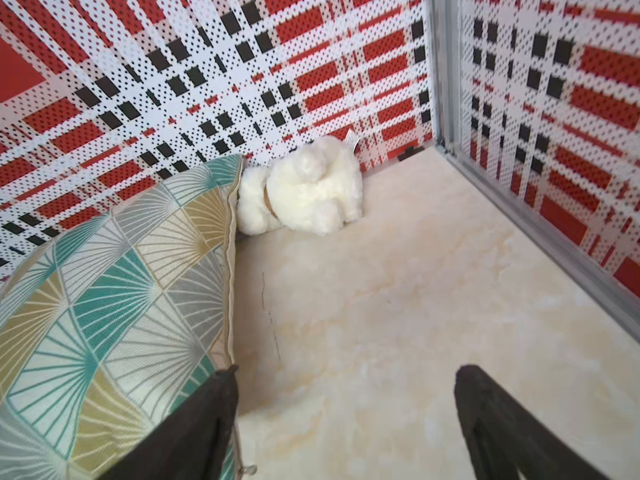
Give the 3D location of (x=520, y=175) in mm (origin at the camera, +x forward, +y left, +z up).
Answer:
(382, -304, 91)

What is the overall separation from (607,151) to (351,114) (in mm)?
352

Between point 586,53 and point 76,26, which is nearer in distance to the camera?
point 586,53

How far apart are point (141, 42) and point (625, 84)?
1.744 ft

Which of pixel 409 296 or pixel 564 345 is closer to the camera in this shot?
pixel 564 345

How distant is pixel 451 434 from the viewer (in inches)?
9.39

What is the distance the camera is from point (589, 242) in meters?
0.304

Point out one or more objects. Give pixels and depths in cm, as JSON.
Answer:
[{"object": "patterned pillow", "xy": [93, 298], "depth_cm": 27.9}, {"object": "white plush toy", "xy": [310, 190], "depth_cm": 40.6}]

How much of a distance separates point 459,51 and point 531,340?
0.396 metres

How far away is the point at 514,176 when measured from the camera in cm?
39.5

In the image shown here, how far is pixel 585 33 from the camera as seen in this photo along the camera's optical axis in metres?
0.223

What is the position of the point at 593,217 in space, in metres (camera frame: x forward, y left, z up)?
(0.287, -0.319, 0.025)

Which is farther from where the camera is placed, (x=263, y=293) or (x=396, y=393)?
(x=263, y=293)

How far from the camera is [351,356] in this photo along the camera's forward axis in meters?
0.316

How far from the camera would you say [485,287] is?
303 mm

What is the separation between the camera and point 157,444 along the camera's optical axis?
0.067 meters

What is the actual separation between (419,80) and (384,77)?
0.064 meters

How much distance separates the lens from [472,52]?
1.222 ft
